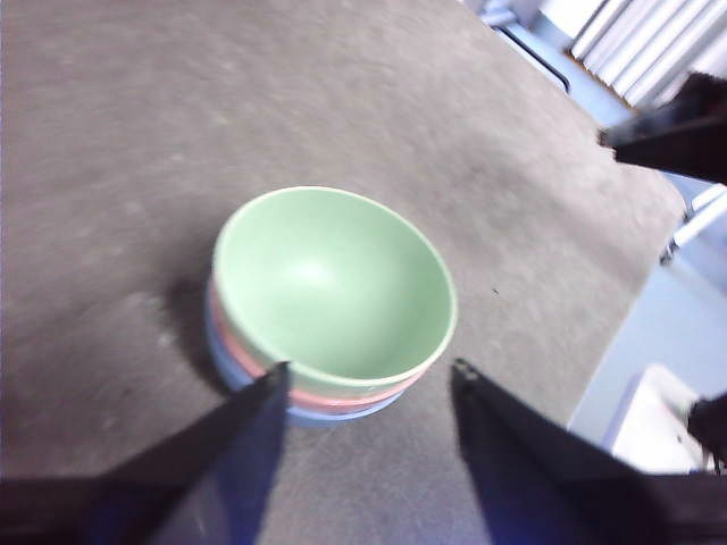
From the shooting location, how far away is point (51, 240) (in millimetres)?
378

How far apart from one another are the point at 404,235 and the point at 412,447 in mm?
162

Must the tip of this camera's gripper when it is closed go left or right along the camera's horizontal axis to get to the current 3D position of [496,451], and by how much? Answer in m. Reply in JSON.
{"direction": "right", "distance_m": 0.024}

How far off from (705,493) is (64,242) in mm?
420

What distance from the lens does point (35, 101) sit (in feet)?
1.452

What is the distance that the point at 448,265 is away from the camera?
0.527m

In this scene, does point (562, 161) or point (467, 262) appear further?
point (562, 161)

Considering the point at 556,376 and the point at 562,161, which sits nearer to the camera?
the point at 556,376

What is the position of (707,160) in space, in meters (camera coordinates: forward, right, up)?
(0.378, 0.244, 0.082)

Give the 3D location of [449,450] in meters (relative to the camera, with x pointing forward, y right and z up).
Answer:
(0.402, 0.060, -0.138)

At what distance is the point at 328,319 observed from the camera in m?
0.396

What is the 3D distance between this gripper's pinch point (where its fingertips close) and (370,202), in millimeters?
243

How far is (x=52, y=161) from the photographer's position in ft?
1.364

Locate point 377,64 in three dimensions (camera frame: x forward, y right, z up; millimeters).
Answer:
(714, 8, 289)

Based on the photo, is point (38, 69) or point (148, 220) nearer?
point (148, 220)

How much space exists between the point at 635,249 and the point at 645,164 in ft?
1.025

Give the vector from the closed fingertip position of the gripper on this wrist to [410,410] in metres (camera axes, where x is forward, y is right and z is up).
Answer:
(0.277, 0.031, -0.082)

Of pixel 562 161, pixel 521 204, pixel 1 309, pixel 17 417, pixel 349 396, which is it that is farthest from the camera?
pixel 562 161

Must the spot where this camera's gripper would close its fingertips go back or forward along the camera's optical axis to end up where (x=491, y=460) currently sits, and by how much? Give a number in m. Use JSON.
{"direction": "back", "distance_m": 0.030}

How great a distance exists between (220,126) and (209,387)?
10.94 inches

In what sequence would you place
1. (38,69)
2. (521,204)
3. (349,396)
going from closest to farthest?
(349,396)
(38,69)
(521,204)

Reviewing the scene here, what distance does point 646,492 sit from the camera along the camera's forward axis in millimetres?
56

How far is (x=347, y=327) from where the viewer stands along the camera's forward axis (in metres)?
0.391

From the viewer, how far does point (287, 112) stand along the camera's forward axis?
0.572 meters

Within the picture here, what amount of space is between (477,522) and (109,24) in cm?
58.4

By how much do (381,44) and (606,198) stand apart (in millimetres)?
391

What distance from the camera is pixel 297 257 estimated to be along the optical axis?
1.271 feet
